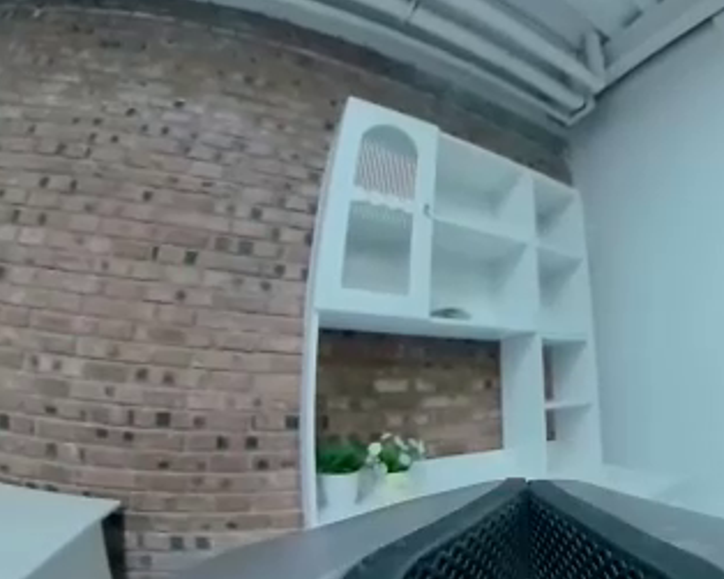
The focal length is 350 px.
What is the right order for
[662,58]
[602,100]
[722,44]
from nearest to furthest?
[722,44] → [662,58] → [602,100]

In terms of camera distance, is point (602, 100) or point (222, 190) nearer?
point (222, 190)

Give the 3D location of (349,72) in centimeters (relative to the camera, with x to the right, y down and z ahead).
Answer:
(-11.2, -92.1, 145.8)

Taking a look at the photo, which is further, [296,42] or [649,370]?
[296,42]

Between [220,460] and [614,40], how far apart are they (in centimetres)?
251.6

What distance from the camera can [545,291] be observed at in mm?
1345

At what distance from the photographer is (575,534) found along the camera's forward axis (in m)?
0.064

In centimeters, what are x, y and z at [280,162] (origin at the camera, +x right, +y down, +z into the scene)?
(-30.3, -43.9, 128.8)

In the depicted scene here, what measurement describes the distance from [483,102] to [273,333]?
58.40 inches

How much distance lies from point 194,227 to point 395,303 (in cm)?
70.1

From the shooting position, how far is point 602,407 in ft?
4.129

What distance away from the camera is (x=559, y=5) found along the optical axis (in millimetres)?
1324

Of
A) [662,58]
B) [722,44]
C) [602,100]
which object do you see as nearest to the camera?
[722,44]

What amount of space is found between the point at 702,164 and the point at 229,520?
211.4cm

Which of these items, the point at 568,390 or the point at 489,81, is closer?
the point at 568,390

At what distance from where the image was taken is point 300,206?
1273 mm

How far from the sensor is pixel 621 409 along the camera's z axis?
1.160 metres

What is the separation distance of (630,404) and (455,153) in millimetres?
1268

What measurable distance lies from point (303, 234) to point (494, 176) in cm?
73.4

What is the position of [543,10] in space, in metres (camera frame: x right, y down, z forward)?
(0.767, -1.478, 1.377)

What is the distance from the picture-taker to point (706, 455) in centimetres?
74.2

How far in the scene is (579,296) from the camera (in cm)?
117.0

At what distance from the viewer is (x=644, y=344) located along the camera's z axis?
1.099 metres
